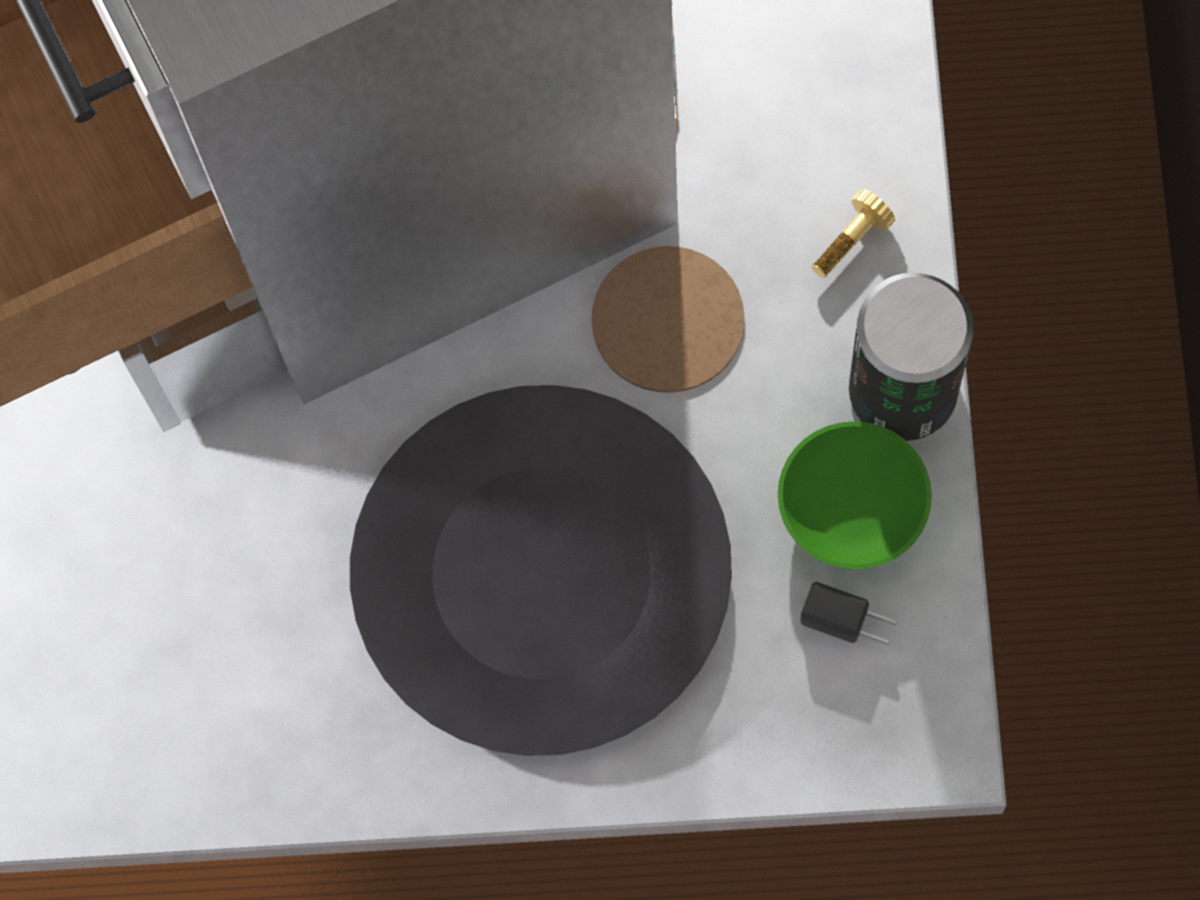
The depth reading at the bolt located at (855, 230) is 1.9 m.
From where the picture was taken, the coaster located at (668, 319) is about 1.9 m away.
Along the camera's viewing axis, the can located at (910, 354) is 1.8 m out.
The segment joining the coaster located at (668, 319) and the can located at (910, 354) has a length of 0.2 m.
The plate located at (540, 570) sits 1.9 m from the camera.
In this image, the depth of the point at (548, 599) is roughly 1.9 m.
